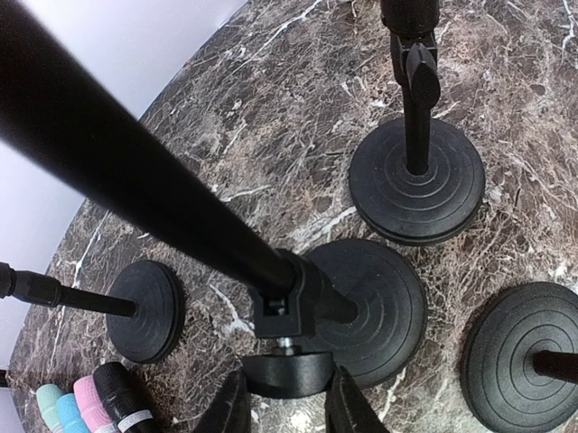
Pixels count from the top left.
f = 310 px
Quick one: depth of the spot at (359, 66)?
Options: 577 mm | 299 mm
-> 299 mm
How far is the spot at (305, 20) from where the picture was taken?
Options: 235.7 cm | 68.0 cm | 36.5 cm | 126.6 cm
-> 36.5 cm
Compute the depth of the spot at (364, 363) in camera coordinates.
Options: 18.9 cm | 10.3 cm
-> 18.9 cm
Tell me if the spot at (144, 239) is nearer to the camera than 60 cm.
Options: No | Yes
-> Yes
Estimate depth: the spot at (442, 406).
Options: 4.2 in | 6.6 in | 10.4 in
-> 6.6 in
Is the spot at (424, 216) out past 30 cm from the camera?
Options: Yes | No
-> No
